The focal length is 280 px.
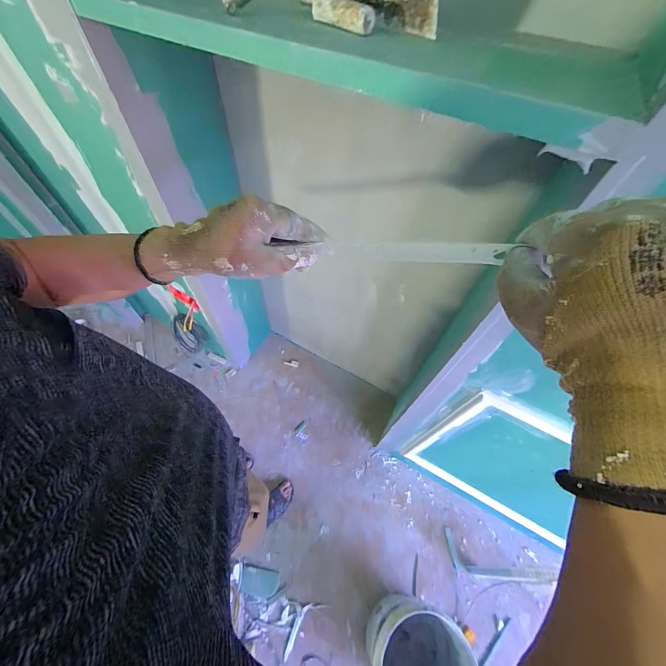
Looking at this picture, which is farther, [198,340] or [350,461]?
[198,340]

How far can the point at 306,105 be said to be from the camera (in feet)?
2.357

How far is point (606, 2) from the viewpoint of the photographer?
43.7 centimetres

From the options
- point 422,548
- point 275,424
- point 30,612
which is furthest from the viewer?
point 275,424

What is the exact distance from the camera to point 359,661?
0.949m

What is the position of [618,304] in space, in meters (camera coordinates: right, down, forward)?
(0.136, -0.014, 0.135)

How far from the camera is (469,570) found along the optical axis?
4.045ft

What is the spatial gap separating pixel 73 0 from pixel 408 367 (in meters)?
1.450

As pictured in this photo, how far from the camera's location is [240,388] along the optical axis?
1.660 m

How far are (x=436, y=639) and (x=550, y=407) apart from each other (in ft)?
3.361

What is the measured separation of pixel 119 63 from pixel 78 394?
0.793 meters

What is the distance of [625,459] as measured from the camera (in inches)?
5.00

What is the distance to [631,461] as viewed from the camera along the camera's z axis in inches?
4.95

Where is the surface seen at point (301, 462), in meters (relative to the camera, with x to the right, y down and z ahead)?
(-0.163, 0.667, 1.461)

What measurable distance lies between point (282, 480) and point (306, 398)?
433mm

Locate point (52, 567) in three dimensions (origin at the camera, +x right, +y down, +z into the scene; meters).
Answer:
(-0.146, 0.122, 0.147)

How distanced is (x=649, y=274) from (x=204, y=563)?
1.089ft

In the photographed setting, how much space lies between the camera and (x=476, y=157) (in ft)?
2.083

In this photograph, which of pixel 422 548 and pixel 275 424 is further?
pixel 275 424

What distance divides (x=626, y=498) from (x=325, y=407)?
1.527 meters

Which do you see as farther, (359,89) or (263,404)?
(263,404)

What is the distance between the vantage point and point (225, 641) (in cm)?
18.8

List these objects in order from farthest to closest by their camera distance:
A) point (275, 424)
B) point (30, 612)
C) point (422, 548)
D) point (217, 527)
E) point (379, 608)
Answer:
point (275, 424)
point (422, 548)
point (379, 608)
point (217, 527)
point (30, 612)
